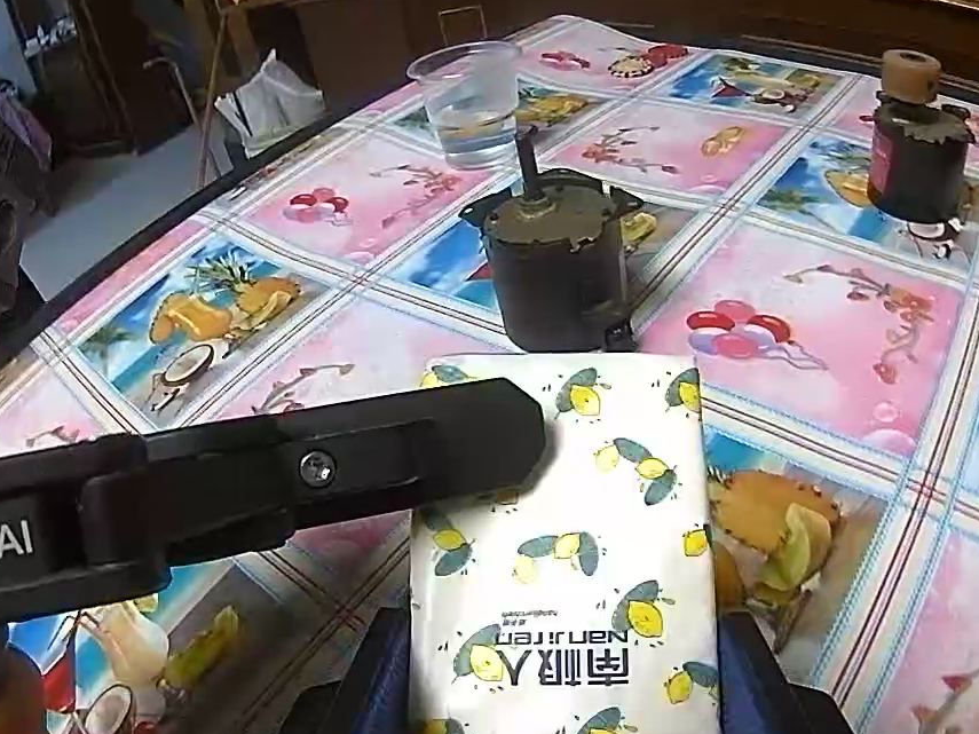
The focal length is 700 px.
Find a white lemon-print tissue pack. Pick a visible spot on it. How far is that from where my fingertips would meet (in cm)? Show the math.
Where the fingertips would meet: pixel (565, 634), depth ~ 12.9 cm
White lemon-print tissue pack: pixel (560, 602), depth ~ 11.0 cm
Ahead = object depth - fingertip depth = 11.0 - 12.9 = -1.9 cm
Right of the fingertips ~ -0.1 cm
Down from the fingertips ~ -1.1 cm
Straight-line distance = sqrt(ahead**2 + right**2 + down**2) = sqrt((-1.9)**2 + (-0.1)**2 + (-1.1)**2) = 2.2 cm
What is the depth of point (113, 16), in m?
2.585
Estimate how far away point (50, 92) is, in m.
3.012
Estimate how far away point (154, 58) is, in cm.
269.9
